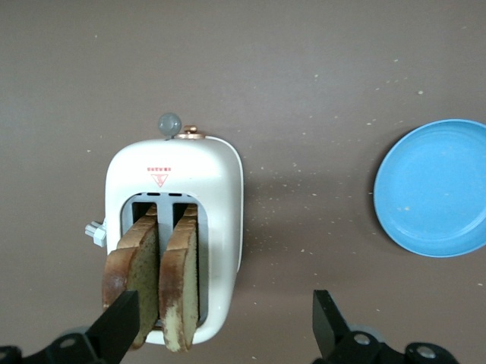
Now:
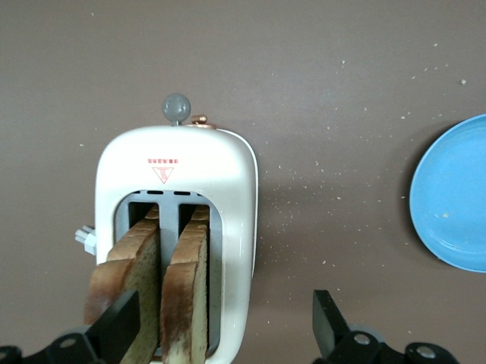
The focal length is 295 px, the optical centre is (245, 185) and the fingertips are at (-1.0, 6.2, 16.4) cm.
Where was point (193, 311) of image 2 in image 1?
[183, 285]
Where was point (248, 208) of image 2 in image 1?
[230, 206]
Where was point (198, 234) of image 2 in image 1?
[188, 227]
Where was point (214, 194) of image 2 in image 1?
[201, 195]
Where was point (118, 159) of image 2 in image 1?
[123, 168]
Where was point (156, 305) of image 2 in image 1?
[155, 285]
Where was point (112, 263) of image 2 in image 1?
[121, 250]
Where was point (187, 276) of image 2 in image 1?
[179, 259]
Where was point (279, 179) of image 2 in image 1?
[261, 178]
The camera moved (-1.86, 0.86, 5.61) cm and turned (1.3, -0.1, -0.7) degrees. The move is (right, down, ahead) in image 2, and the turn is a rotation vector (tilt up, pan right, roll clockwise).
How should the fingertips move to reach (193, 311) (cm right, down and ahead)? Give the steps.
Same point in image 1: (183, 285)
Lens distortion: small
Corrected for the turn = (183, 285) rotated by (-1.3, 0.1, 0.7) degrees = (182, 292)
Disparity in y = 292 − 311 = -19 px
Pixels from centre = 292 − 185 = 107 px
Depth = (focal length × move down − pixels from centre × move ahead) ÷ disparity = (295 × 0.86 − 107 × 5.61) ÷ (-19) = (253.7 − 600.27) ÷ (-19) = -346.57 ÷ (-19) = 18.2 cm
Right of the camera ≈ -3.3 cm
Down from the camera ≈ 7.9 cm
From the fingertips = (right, down, depth) − fingertips = (-3.3, 7.9, 18.2) − (-1.0, 6.2, 16.4) = (-2.3, 1.7, 1.8) cm
Is that point where the fingertips would close? no
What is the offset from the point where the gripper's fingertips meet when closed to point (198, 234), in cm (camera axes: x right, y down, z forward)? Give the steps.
Same point in image 1: (188, 227)
Lens distortion: small
Corrected for the turn = (188, 227) rotated by (-1.3, 0.1, 0.7) degrees = (188, 233)
Disparity in x = 188 − 198 = -10 px
Pixels from centre = 188 − 245 = -57 px
Depth = (focal length × move right − pixels from centre × move ahead) ÷ disparity = (295 × (-1.86) − (-57) × 5.61) ÷ (-10) = (-548.7 − (-319.77)) ÷ (-10) = -228.93 ÷ (-10) = 22.9 cm
Right of the camera = (x − centre x) × depth ÷ focal length = (198 − 245) × 22.9 ÷ 295 = -3.6 cm
Down from the camera = (y − centre y) × depth ÷ focal length = (234 − 185) × 22.9 ÷ 295 = 3.8 cm
From the fingertips = (right, down, depth) − fingertips = (-3.6, 3.8, 22.9) − (-1.0, 6.2, 16.4) = (-2.6, -2.4, 6.5) cm
Is that point where the fingertips would close? no
